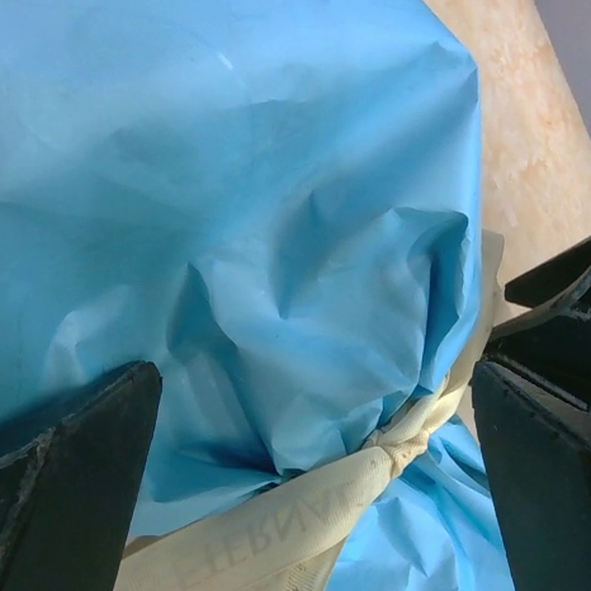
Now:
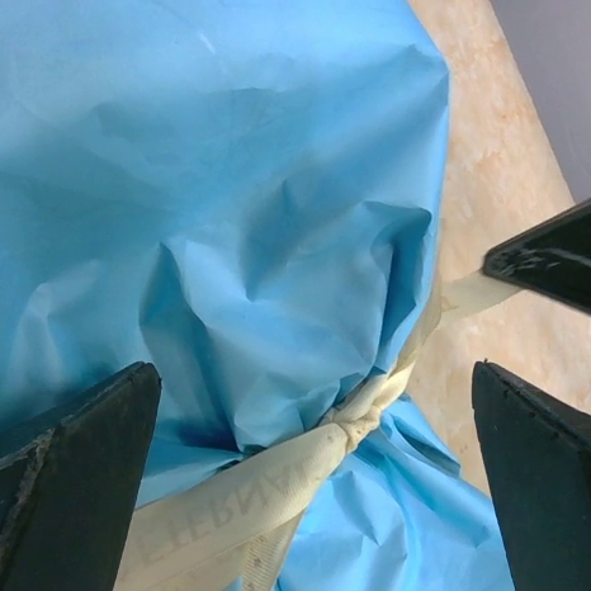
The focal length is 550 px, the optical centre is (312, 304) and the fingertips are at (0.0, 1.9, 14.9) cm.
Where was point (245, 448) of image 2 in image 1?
[284, 471]
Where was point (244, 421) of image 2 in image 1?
[282, 444]
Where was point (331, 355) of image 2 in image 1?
[372, 374]
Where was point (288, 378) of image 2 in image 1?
[327, 399]
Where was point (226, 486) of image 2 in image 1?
[263, 510]
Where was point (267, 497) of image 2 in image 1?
[306, 523]
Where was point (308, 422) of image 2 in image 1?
[351, 445]
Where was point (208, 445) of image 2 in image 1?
[245, 466]
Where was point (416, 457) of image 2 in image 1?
[467, 483]
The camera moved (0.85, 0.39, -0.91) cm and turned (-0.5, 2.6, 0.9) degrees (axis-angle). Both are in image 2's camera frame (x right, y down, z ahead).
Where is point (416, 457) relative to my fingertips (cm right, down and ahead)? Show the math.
In image 1: (467, 483)
Lens distortion: small
Corrected for the turn = (467, 483) rotated by (0.5, -2.6, -0.9) degrees = (443, 473)
Parallax in x = 443 - 416 = 27 px
Pixels from centre = 443 - 312 = 131 px
Depth = (focal length * move right - pixels from centre * move ahead) / parallax = (550 * 0.85 - 131 * (-0.91)) / 27 = (467.5 - (-119.21)) / 27 = 586.71 / 27 = 21.7 cm
Right of the camera = (x - centre x) * depth / focal length = (416 - 312) * 21.7 / 550 = 4.1 cm
Down from the camera = (y - centre y) * depth / focal length = (457 - 304) * 21.7 / 550 = 6.0 cm
From the fingertips = (right, down, depth) - fingertips = (4.1, 6.0, 21.7) - (0.0, 1.9, 14.9) = (4.1, 4.1, 6.8) cm
Would closing now pinch that exact spot? no
